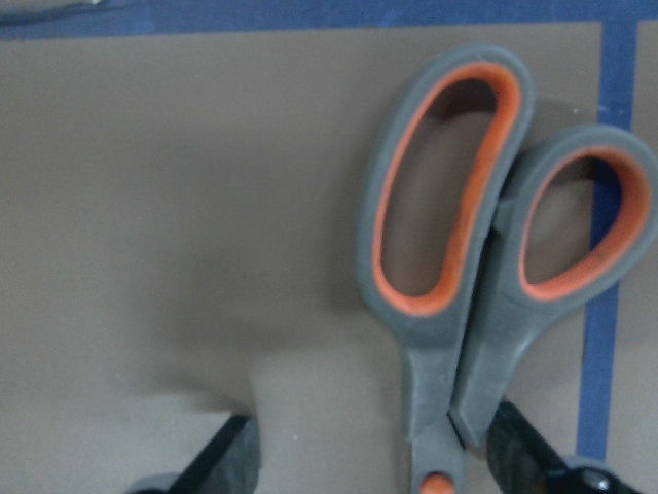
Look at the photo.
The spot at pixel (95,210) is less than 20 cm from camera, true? yes
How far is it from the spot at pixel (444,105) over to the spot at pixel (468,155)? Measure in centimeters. 1.5
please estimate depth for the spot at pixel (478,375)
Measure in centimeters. 13.1
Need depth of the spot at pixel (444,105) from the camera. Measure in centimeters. 12.6
